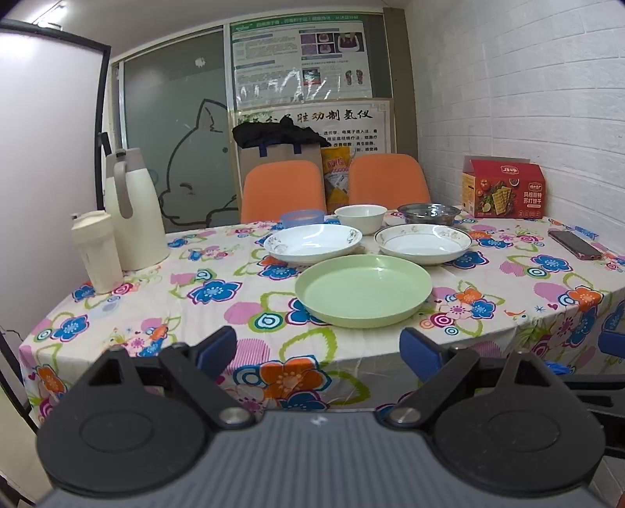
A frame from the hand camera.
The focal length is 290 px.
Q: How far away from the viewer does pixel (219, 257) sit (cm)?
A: 56.1
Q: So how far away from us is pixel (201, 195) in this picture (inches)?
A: 66.9
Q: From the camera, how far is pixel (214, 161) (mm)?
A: 1626
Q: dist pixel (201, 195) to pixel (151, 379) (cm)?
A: 182.3
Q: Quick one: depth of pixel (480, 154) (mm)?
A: 963
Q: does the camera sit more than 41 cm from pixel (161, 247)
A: Yes.
